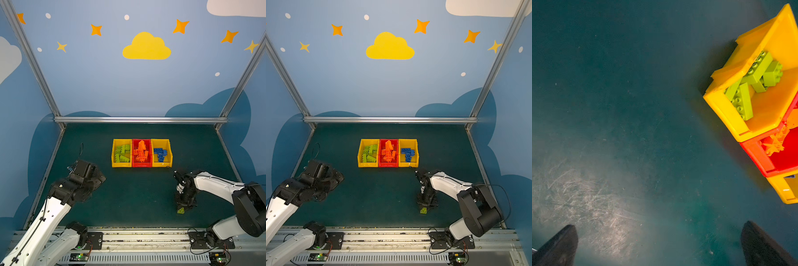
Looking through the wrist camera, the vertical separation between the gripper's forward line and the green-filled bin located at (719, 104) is 8 millimetres up.
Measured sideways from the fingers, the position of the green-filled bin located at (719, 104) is 106 millimetres to the right.
